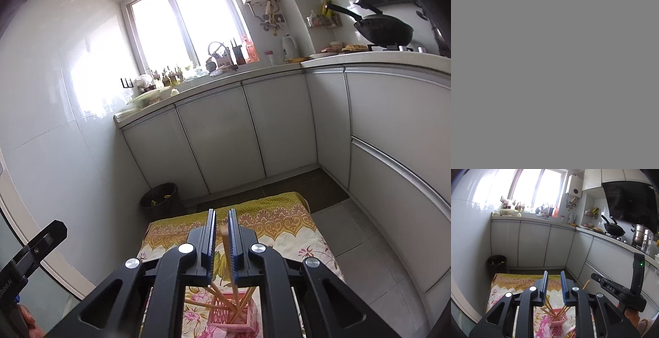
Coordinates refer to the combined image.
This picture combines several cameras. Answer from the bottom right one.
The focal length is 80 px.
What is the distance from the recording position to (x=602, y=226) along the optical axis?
4.153 feet

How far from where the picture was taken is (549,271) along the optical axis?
1.283 meters

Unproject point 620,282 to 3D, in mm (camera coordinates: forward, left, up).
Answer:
(518, -608, -265)

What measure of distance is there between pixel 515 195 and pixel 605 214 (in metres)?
1.804

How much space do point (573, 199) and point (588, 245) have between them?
114.6cm

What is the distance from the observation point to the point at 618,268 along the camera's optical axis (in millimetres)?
567

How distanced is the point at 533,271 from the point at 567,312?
88.4 centimetres

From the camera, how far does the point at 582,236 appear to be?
1058 millimetres

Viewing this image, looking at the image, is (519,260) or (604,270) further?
(519,260)

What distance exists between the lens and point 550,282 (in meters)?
0.625

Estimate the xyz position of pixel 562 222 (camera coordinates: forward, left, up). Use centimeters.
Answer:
(156.5, -15.4, 65.1)

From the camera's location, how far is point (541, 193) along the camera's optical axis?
4.318 feet

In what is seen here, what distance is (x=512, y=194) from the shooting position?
1119 mm

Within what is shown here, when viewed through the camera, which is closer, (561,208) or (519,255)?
(519,255)

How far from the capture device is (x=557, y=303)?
45.2 centimetres

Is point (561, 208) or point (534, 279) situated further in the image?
point (561, 208)

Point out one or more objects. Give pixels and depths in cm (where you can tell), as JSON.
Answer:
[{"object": "floral cloth", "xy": [505, 286], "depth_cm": 45.4}, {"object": "dark waste bin", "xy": [497, 264]}, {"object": "steel pot", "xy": [639, 236]}, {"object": "wok", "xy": [614, 229], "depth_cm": 74.1}, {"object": "pink slotted holder", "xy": [558, 318], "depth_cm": 29.8}]

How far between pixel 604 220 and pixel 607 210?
0.208m
